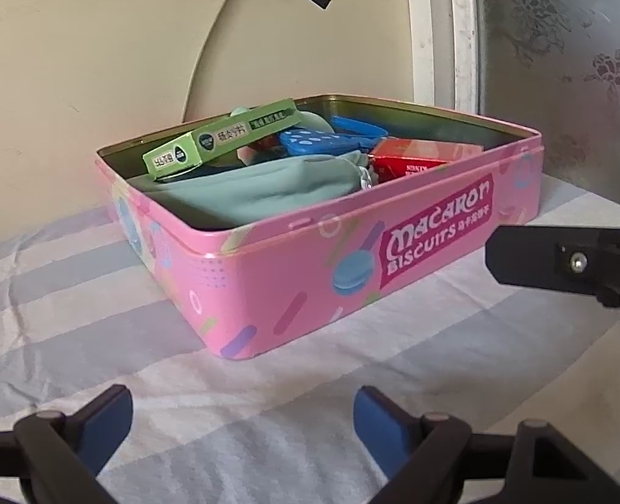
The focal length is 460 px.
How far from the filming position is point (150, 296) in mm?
281

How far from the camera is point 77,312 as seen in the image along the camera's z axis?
10.52 inches

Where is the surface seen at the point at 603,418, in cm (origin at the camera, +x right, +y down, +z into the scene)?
(14.1, 7.3, 17.1)

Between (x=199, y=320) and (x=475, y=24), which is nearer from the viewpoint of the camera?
(x=199, y=320)

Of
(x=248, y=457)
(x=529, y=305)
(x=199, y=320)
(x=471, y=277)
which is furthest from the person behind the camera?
(x=471, y=277)

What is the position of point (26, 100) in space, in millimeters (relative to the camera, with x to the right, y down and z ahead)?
(-278, -161, 376)

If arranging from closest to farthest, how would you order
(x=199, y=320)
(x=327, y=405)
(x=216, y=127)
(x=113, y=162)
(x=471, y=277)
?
(x=327, y=405)
(x=199, y=320)
(x=471, y=277)
(x=216, y=127)
(x=113, y=162)

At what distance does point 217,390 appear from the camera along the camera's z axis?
203 millimetres

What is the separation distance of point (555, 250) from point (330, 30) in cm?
51.9

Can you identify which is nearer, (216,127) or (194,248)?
(194,248)

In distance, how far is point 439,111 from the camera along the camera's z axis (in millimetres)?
420

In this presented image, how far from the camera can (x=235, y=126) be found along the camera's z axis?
34.6cm

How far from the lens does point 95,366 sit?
0.722ft

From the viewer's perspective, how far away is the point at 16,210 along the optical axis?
409 millimetres

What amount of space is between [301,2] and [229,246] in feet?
1.434

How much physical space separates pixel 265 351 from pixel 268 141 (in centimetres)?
20.7

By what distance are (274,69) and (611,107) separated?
1.371 feet

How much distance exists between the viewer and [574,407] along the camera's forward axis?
179 mm

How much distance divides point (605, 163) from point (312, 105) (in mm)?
378

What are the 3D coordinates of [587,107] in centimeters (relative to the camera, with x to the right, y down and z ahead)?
(35.3, -18.3, 47.3)

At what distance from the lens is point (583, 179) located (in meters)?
0.516

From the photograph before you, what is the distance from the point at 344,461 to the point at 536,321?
0.465 ft
